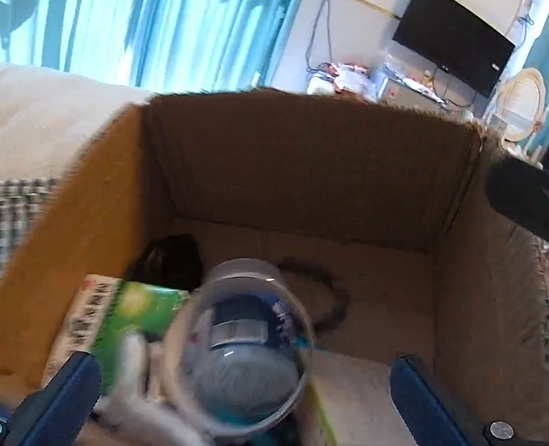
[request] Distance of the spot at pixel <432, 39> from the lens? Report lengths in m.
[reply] 1.646
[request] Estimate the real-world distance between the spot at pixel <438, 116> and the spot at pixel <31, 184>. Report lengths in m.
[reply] 0.391
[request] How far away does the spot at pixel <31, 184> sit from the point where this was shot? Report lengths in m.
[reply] 0.319
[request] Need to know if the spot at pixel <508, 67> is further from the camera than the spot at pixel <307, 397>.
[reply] Yes.
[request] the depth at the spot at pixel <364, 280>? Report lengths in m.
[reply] 0.287
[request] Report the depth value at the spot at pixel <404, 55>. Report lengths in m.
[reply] 1.758
